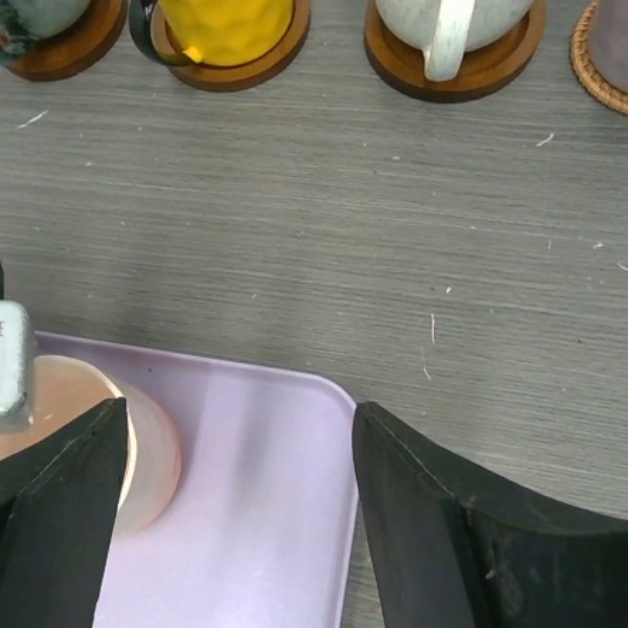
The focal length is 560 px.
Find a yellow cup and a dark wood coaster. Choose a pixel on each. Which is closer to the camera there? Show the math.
Yellow cup: pixel (217, 31), depth: about 33.6 cm
Dark wood coaster: pixel (60, 57), depth: about 39.2 cm
Comparison: 33.6 < 39.2
Closer: yellow cup
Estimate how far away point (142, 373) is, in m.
0.336
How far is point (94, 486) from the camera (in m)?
0.120
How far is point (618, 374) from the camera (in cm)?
29.4
